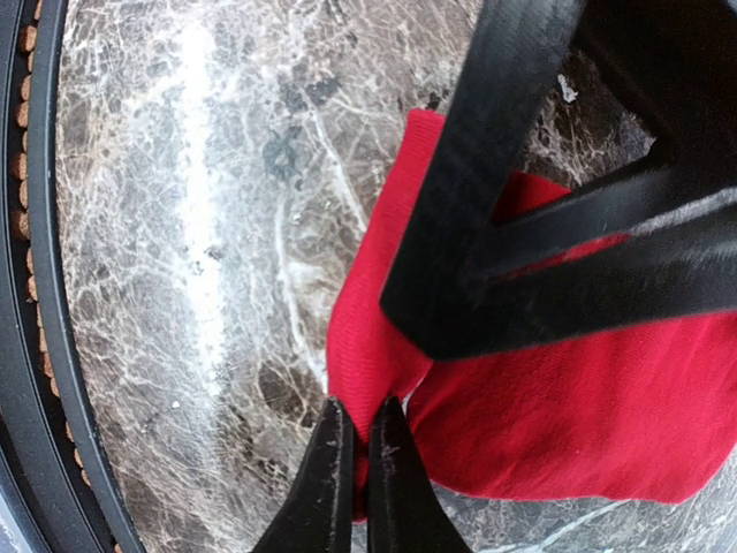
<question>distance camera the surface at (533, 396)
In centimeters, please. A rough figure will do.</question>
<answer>9 cm.</answer>
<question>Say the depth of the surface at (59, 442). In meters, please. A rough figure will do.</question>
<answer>0.09 m.</answer>
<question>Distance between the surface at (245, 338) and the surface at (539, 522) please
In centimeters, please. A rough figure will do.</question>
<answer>11 cm.</answer>
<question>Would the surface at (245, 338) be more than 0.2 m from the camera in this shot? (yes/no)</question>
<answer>No.</answer>
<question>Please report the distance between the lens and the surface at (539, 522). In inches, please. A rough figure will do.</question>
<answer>4 in.</answer>
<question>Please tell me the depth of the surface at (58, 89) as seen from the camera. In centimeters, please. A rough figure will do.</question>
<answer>8 cm.</answer>
